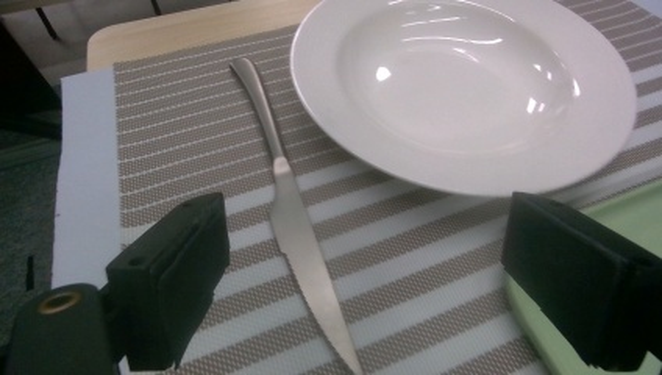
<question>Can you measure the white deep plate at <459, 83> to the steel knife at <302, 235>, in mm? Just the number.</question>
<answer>159</answer>
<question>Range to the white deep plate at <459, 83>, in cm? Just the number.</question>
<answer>24.2</answer>
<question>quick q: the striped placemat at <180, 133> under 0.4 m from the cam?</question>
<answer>yes</answer>
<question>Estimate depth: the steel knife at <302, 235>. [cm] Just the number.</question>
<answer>18.4</answer>
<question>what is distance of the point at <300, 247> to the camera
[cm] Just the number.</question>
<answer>17.9</answer>
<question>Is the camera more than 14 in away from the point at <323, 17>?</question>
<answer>no</answer>
